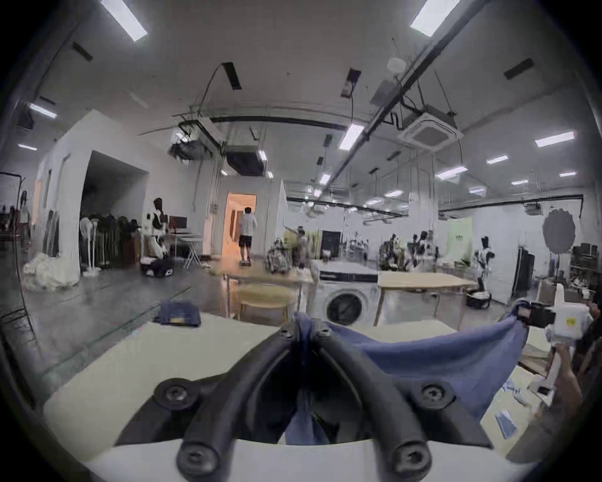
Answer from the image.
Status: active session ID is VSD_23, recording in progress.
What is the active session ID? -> VSD_23
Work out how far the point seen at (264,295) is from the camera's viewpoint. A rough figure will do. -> ~6 ft
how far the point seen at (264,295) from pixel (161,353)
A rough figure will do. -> ~4 ft
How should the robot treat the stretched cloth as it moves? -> Move slowly and avoid overstretching it.
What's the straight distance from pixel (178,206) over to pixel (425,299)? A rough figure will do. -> ~24 ft
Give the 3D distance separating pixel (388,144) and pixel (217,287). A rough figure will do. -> ~26 ft
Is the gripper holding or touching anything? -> Yes, its fingers are holding a piece of blue fabric.
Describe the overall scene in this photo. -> A wide fisheye view shows a large indoor workspace with pale tables, ceiling lights and exposed fixtures. Dark gripper fingers are in the foreground with blue fabric stretched out to the right, and a white front-loading washing machine stands behind the table. A person and several mannequin-like or robot-like figures can be seen farther back.
